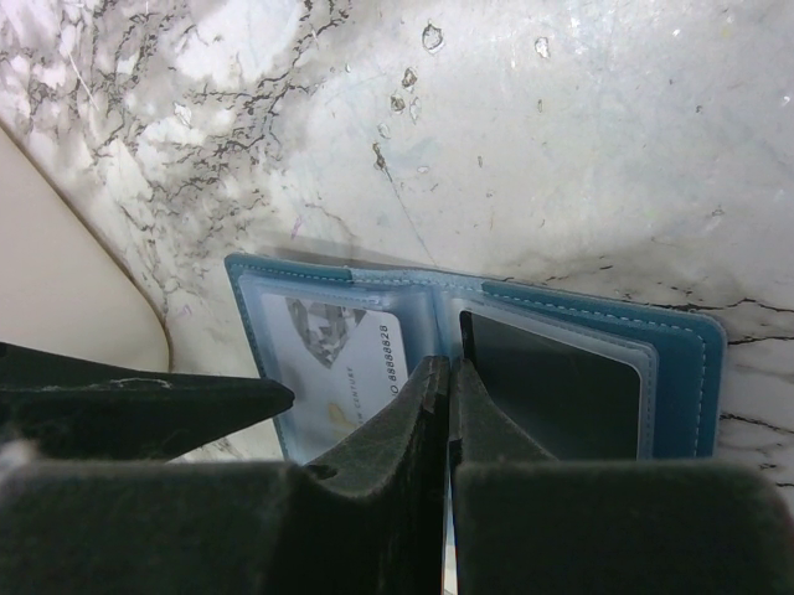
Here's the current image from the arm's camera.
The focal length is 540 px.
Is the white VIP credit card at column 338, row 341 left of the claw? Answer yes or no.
yes
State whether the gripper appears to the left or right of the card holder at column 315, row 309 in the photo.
right
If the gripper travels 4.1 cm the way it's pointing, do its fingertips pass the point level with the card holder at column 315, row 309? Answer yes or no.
yes
